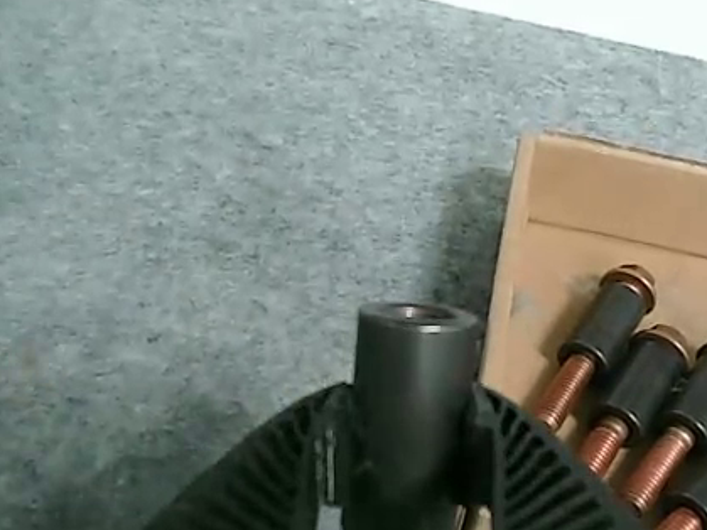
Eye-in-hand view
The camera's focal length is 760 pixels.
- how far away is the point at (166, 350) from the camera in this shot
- 25.0cm.
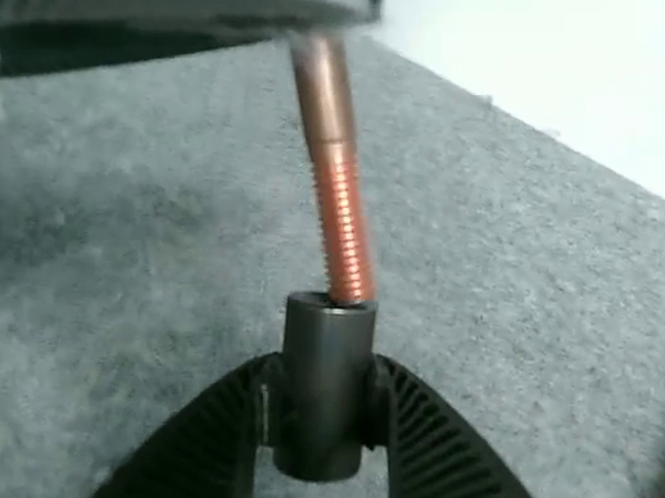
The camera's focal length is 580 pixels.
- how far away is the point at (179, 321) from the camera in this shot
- 26.0cm.
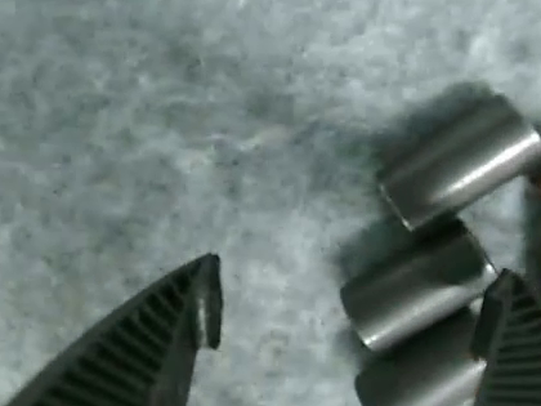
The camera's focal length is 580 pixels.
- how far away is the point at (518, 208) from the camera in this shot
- 14.0cm.
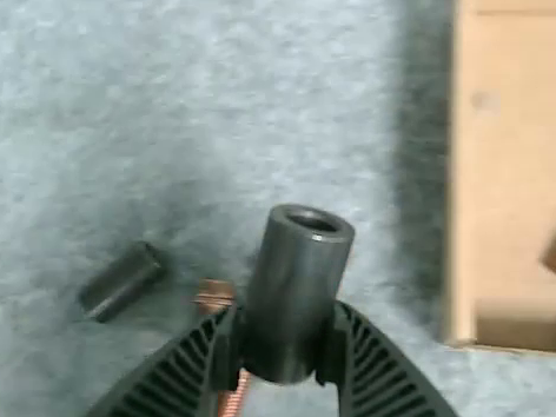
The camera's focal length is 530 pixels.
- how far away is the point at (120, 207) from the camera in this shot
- 24.8cm.
